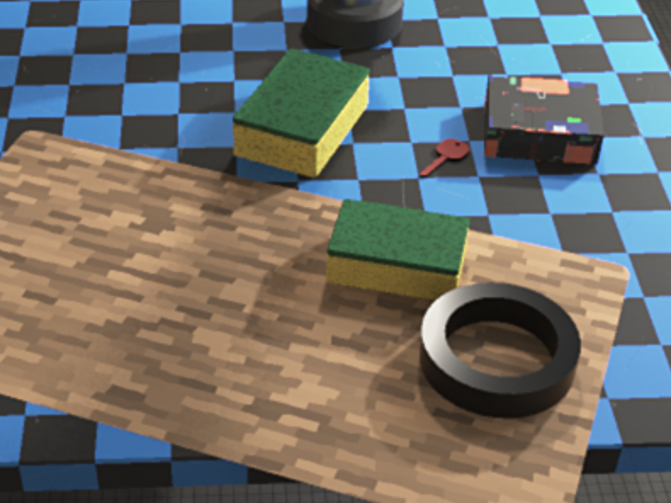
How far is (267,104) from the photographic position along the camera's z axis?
1.03 metres

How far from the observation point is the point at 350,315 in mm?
905

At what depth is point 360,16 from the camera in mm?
1146

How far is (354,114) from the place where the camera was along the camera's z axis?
42.11 inches

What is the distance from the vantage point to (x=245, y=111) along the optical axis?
1023 millimetres

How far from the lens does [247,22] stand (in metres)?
1.20

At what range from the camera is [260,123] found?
3.318 ft

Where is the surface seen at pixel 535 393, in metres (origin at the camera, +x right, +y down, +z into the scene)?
(0.129, 0.092, 0.825)

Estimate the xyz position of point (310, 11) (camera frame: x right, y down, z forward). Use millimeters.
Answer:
(-24, -219, 1169)

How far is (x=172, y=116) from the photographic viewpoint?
108.1 centimetres

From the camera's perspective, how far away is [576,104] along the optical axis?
1.06 meters

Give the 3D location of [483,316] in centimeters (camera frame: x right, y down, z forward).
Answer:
(10.4, 4.6, 90.0)
